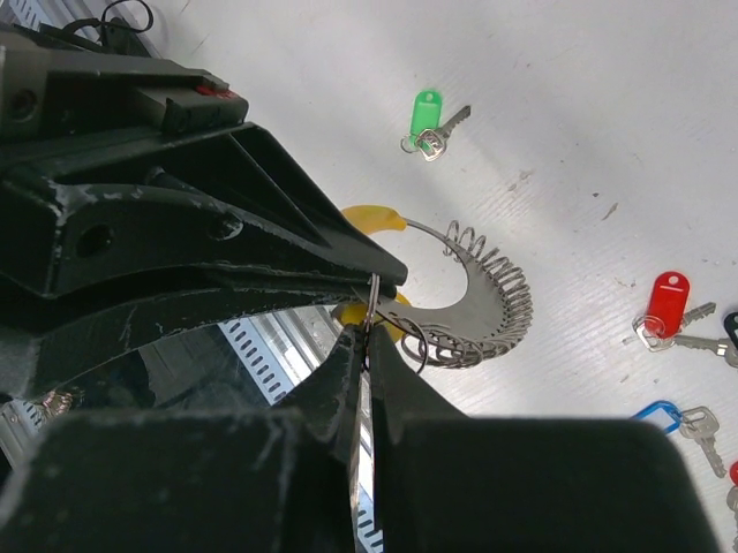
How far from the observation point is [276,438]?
0.033 meters

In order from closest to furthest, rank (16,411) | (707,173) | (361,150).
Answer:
1. (707,173)
2. (361,150)
3. (16,411)

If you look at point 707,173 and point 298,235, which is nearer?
point 298,235

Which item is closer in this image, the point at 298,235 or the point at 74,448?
the point at 74,448

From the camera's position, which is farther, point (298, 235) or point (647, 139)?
point (647, 139)

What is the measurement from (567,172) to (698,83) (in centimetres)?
9.7

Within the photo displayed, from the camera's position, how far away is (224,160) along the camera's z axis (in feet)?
0.465

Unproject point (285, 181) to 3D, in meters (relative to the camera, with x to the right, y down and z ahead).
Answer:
(-0.031, -0.036, 0.164)

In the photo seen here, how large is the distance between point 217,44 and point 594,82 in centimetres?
34.4

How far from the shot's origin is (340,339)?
126 millimetres

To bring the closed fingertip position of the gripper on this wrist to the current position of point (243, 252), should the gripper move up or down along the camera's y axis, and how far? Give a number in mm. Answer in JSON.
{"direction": "up", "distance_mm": 25}

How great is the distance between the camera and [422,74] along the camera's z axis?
0.368 meters

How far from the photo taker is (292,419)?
3.4 cm

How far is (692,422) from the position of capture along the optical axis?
0.326 meters

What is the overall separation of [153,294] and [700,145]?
0.355 meters

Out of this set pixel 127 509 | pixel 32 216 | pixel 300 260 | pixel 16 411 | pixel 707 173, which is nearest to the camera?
pixel 127 509

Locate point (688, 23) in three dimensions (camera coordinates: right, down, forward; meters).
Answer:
(0.215, -0.173, 0.300)

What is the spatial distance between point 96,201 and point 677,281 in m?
0.361

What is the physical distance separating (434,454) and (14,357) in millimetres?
95

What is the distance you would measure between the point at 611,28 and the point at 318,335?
13.52 inches

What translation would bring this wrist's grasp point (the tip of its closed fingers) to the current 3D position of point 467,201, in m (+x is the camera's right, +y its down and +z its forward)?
(0.081, -0.082, 0.218)

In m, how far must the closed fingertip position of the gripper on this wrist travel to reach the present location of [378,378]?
0.053

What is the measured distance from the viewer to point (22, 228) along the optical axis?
7.7 cm

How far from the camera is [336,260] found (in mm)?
144

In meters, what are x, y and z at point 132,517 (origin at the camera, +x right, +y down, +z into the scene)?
(-0.016, 0.016, 0.030)

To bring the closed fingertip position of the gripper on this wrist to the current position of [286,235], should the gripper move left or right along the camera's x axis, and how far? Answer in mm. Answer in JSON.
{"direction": "left", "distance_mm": 23}

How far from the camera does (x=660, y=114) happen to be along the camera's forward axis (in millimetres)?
312
